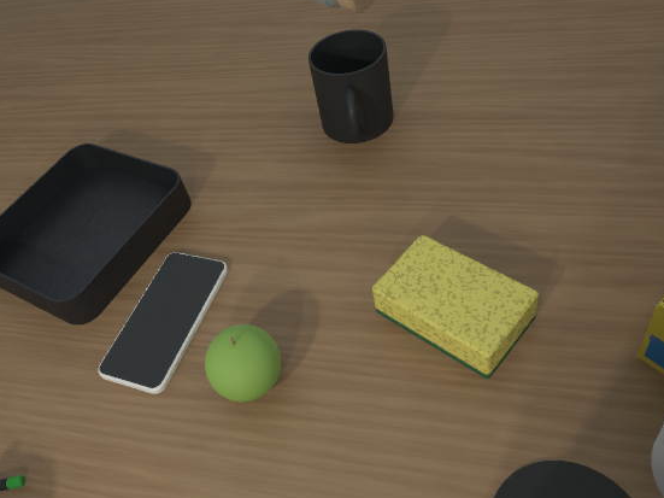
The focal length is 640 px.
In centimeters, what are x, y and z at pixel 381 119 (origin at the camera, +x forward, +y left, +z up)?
(72.0, -5.4, 14.4)

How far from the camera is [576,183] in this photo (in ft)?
2.108

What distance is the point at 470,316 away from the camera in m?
0.522

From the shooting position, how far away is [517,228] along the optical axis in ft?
2.028

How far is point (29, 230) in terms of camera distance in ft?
2.358

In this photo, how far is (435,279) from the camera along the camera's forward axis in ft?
1.805

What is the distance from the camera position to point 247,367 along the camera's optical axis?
0.504m

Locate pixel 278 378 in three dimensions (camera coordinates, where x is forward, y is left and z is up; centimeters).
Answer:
(55.3, 4.6, -11.0)

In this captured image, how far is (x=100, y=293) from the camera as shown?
0.620 meters

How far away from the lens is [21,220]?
2.334 ft

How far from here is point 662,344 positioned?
487 millimetres
